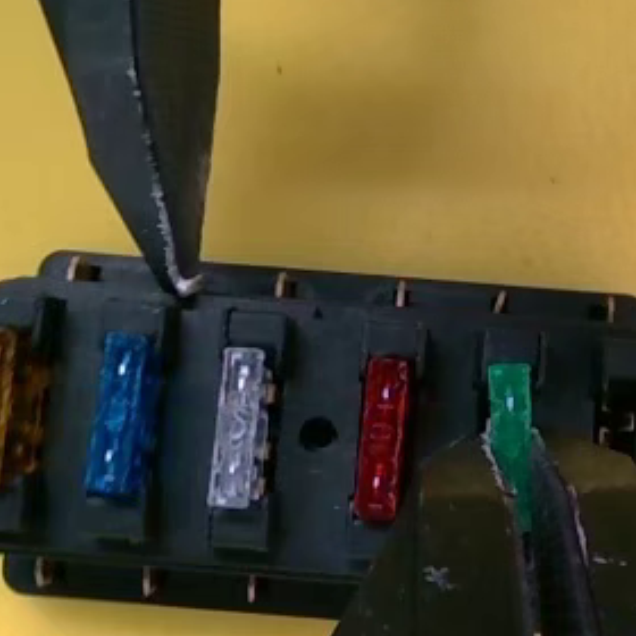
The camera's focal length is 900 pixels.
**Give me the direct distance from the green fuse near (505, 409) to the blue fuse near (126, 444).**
Approximately 4.7 centimetres

